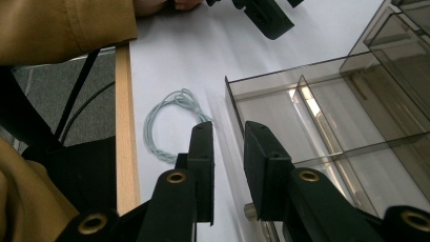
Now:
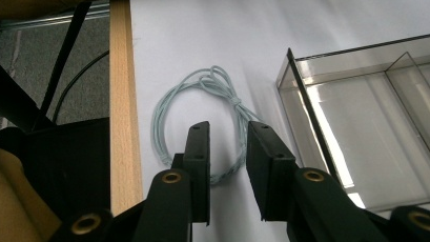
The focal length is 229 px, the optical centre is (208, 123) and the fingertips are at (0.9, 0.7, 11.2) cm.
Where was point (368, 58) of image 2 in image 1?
[277, 80]
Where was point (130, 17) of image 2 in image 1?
[130, 59]
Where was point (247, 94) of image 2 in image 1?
[207, 105]
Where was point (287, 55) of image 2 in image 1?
[225, 80]
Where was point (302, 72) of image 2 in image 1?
[233, 91]
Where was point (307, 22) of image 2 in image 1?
[250, 57]
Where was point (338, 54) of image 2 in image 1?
[255, 77]
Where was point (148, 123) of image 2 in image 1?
[141, 128]
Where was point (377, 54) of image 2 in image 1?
[283, 77]
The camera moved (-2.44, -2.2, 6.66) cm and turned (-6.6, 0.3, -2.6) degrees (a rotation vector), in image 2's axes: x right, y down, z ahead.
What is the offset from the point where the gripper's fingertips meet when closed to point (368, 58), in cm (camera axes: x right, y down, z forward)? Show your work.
Match in image 1: (277, 80)
Lens distortion: small
Without the rotation = (277, 80) rotated by (6.6, -0.3, 2.6) degrees = (280, 55)
Disparity in x = 280 − 368 = -88 px
Pixels from centre = 280 − 208 = 72 px
Depth = (focal length × move right − pixels from centre × move ahead) ÷ disparity = (229 × (-2.44) − 72 × 6.66) ÷ (-88) = (-558.76 − 479.52) ÷ (-88) = -1038.28 ÷ (-88) = 11.8 cm
Right of the camera = (x − centre x) × depth ÷ focal length = (368 − 208) × 11.8 ÷ 229 = 8.2 cm
Down from the camera = (y − centre y) × depth ÷ focal length = (58 − 123) × 11.8 ÷ 229 = -3.3 cm
Offset = (right, down, depth) − fingertips = (8.2, -3.3, 11.8) − (0.9, 0.7, 11.2) = (7.3, -4.0, 0.6) cm
Would closing now pinch that exact spot? no
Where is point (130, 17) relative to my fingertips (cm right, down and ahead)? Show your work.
Match in image 1: (130, 59)
Lens distortion: small
Without the rotation = (130, 59) rotated by (6.6, -0.3, 2.6) degrees = (129, 26)
Disparity in y = 26 − 17 = 9 px, too small to triangulate
Depth ≈ 16.3 cm
Right of the camera = (x − centre x) × depth ÷ focal length = (130 − 208) × 16.3 ÷ 229 = -5.6 cm
Down from the camera = (y − centre y) × depth ÷ focal length = (17 − 123) × 16.3 ÷ 229 = -7.5 cm
Offset = (right, down, depth) − fingertips = (-5.6, -7.5, 16.3) − (0.9, 0.7, 11.2) = (-6.5, -8.2, 5.1) cm
Would closing now pinch that exact spot? no
